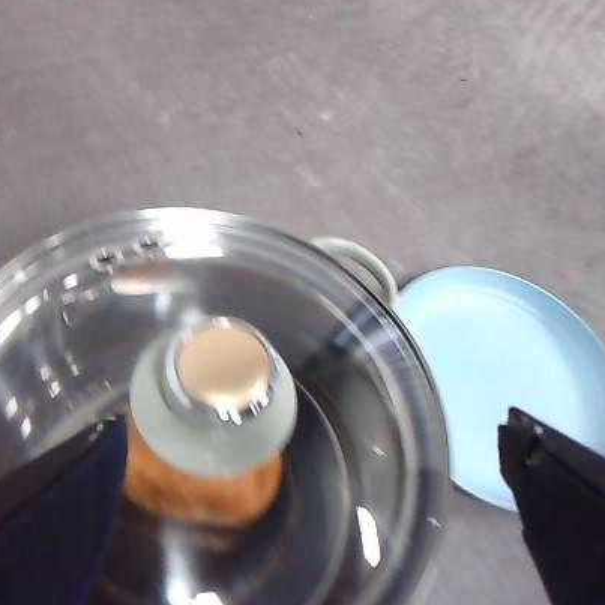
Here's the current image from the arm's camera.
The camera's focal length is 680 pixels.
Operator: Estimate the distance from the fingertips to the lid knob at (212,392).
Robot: Around 14.5 cm to the lid knob at (212,392).
